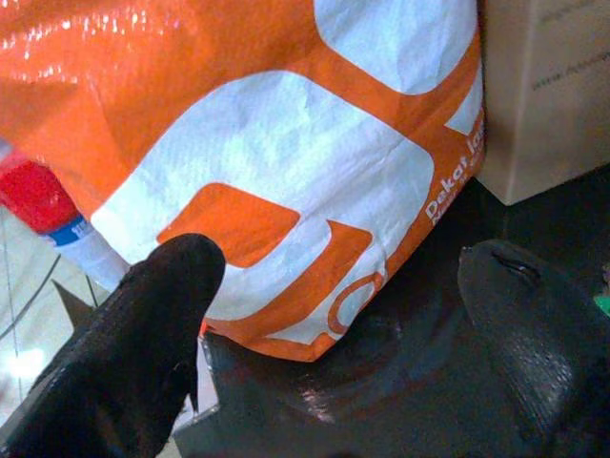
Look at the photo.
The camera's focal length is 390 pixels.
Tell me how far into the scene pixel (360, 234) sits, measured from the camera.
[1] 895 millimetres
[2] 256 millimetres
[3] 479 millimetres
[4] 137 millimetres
2

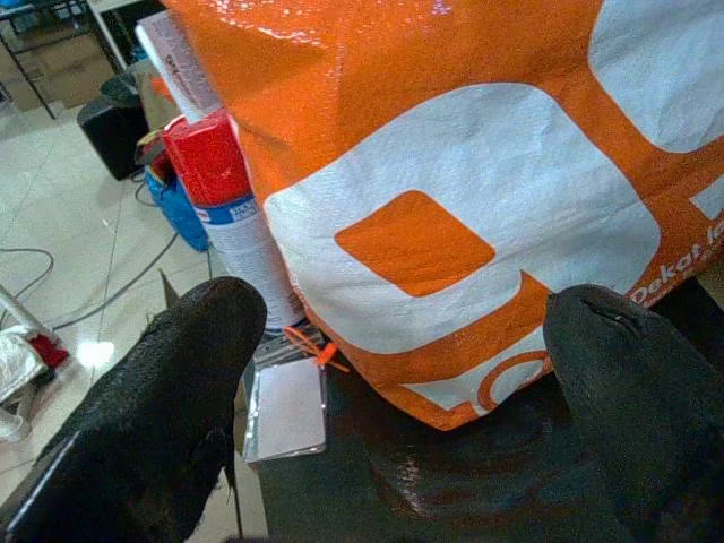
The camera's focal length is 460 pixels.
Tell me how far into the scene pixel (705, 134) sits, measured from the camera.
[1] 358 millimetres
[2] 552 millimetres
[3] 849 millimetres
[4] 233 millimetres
4

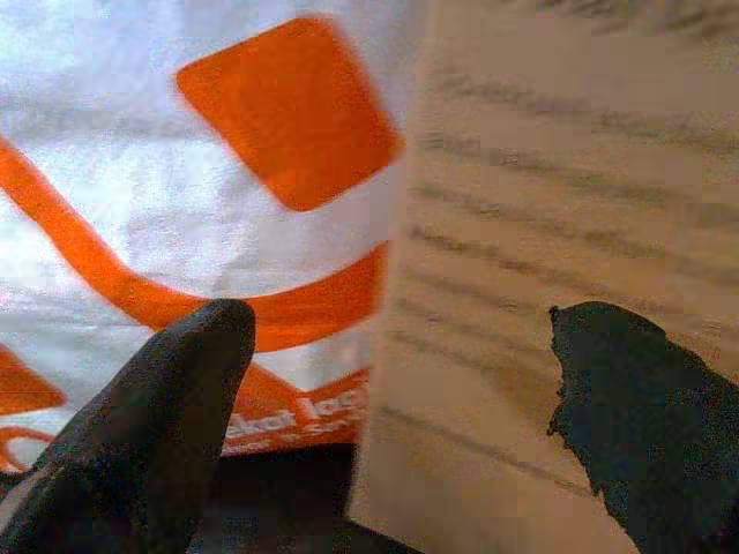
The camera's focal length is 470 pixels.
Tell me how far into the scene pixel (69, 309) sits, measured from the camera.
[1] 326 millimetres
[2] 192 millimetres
2

